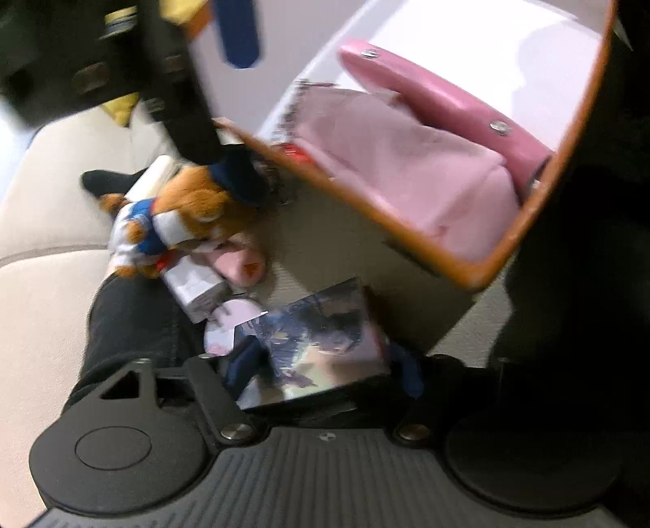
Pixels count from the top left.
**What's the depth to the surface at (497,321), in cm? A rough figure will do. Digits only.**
14

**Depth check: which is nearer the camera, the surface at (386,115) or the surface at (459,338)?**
surface at (386,115)

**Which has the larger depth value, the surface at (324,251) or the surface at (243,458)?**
surface at (324,251)

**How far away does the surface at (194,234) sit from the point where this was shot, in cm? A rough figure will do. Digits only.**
17

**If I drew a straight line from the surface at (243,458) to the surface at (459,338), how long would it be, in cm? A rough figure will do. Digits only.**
13

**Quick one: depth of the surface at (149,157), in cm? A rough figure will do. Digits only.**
41

